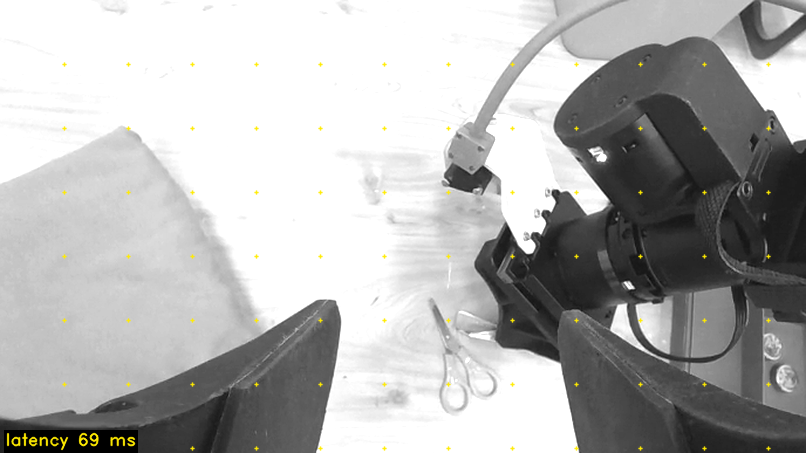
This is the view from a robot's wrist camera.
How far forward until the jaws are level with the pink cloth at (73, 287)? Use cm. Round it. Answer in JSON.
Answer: {"result_cm": 9}
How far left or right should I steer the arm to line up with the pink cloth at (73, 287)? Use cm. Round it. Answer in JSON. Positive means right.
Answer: {"right_cm": -23}
